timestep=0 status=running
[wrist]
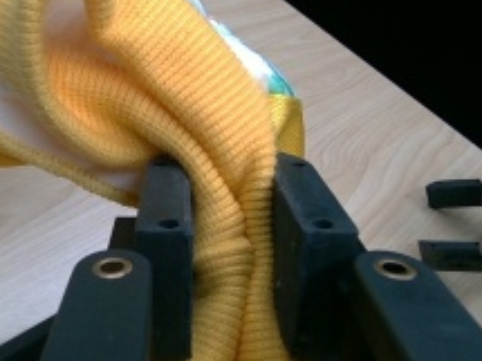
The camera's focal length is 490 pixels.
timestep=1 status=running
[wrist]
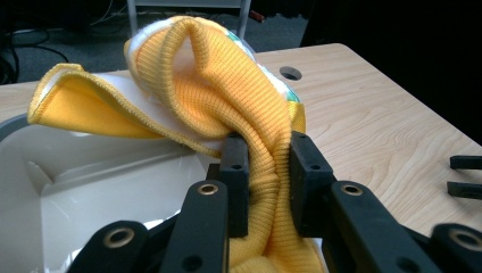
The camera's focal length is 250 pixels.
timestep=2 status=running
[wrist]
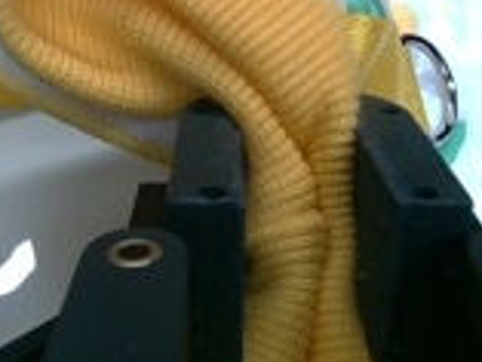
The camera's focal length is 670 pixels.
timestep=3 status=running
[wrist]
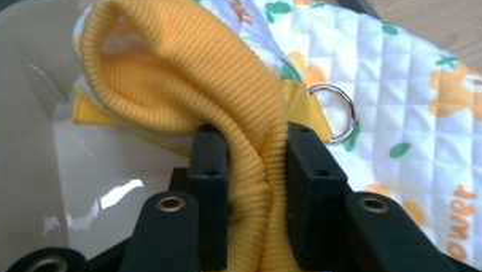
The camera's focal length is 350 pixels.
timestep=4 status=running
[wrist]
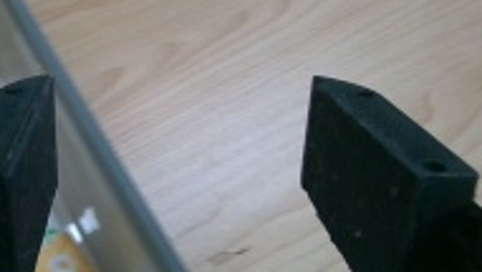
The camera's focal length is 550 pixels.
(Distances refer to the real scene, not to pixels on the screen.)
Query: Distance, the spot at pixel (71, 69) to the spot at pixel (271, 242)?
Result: 0.135 m
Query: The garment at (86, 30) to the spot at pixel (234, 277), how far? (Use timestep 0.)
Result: 0.055 m
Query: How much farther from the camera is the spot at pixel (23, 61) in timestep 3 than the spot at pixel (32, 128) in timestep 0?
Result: 0.088 m
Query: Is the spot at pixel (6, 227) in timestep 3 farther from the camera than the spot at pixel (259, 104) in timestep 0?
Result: yes
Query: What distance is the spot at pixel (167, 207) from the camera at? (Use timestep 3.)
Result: 0.071 m
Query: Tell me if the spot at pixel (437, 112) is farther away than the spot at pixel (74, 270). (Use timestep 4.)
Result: yes
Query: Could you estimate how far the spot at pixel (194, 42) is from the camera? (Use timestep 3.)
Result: 0.084 m
